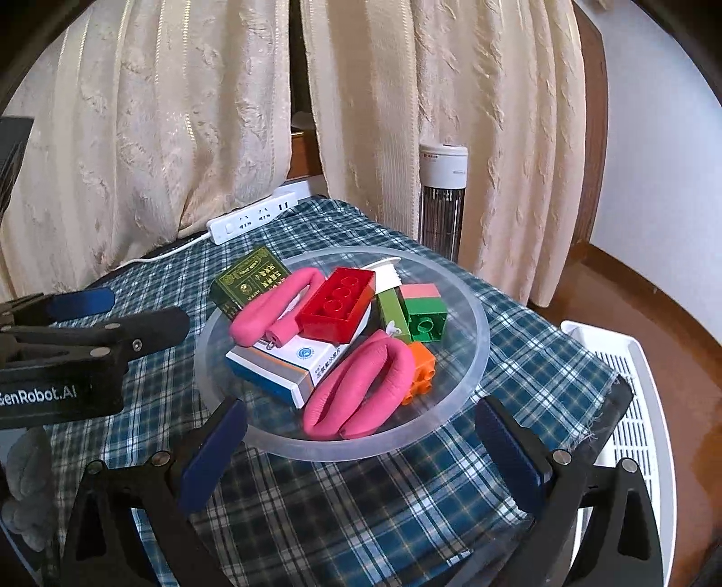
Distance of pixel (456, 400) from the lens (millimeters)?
141mm

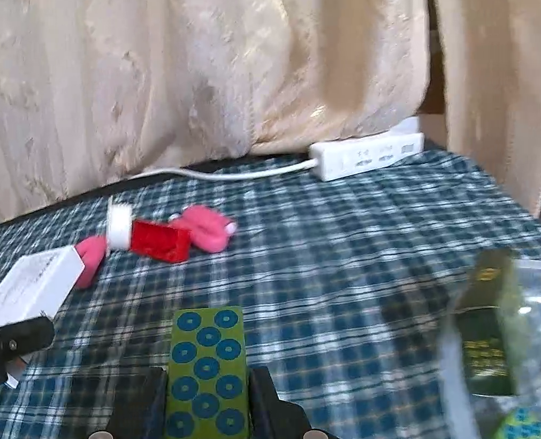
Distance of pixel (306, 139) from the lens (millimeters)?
441mm

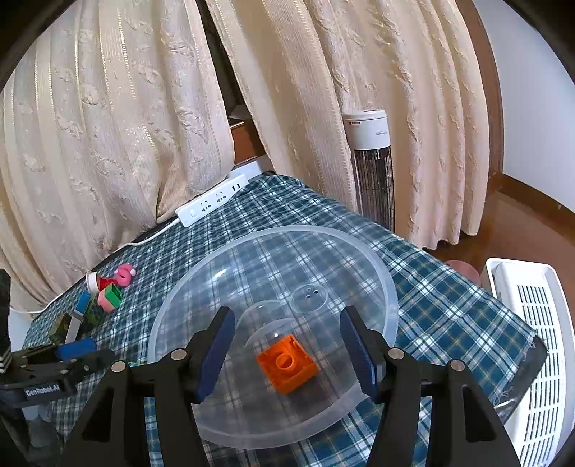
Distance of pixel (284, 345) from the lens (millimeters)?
150mm

